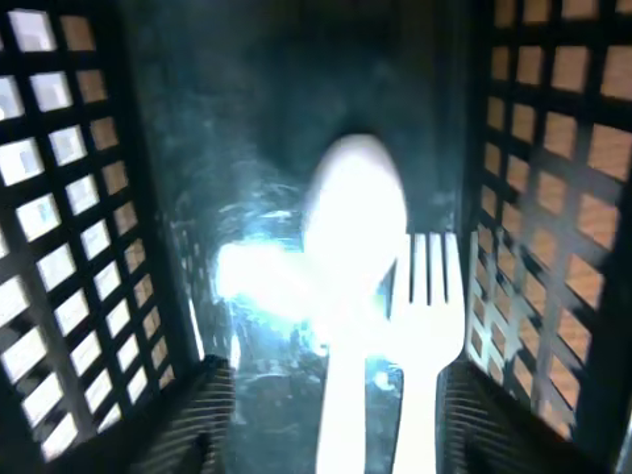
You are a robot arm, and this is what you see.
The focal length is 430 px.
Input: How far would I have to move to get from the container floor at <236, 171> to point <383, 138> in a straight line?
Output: 5.0 centimeters
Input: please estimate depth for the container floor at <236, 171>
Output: 14.4 centimeters
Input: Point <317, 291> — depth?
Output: 15.7 centimeters
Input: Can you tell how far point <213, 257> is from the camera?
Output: 15.7 centimeters
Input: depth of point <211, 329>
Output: 16.9 centimeters
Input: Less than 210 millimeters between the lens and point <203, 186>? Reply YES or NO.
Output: YES
